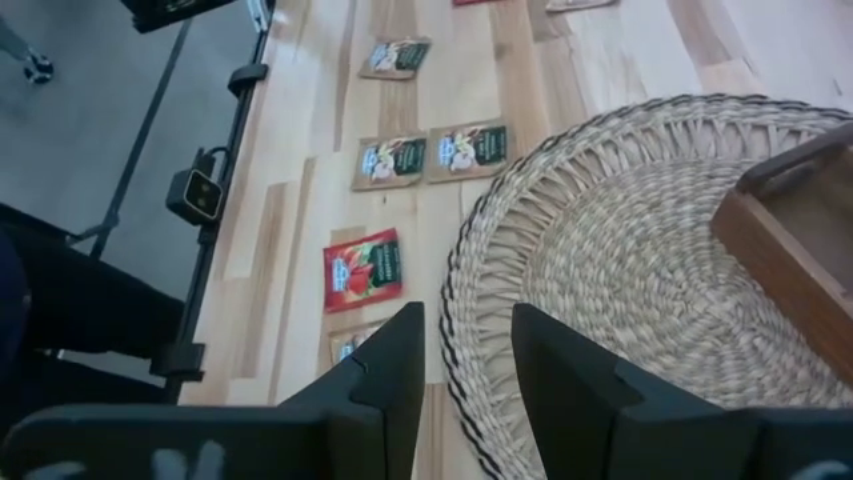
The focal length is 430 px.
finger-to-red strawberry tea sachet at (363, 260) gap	29.5 centimetres
